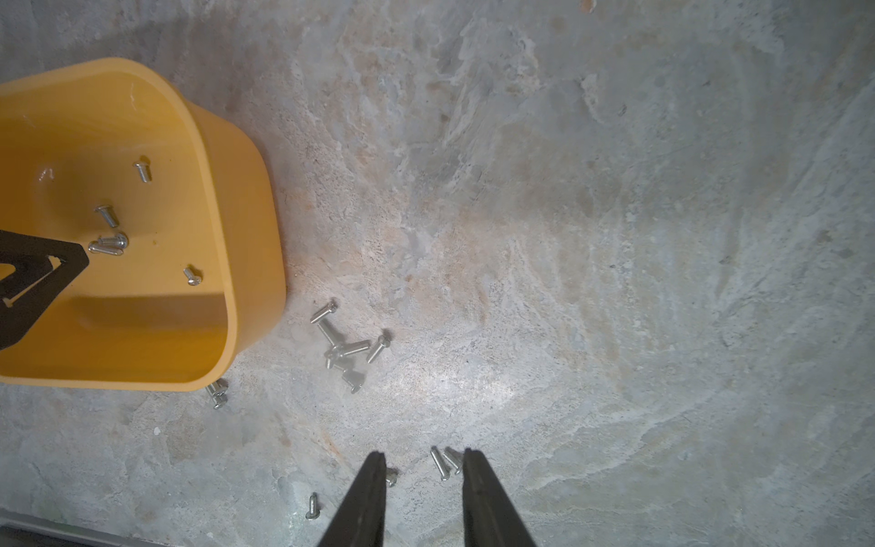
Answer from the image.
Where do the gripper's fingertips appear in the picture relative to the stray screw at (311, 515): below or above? Above
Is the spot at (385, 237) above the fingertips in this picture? Yes
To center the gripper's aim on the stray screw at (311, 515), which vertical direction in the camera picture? Down
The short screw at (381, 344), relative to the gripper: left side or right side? Left
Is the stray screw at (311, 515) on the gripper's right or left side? Left
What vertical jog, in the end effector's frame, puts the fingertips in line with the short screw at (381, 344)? 4.3 cm down
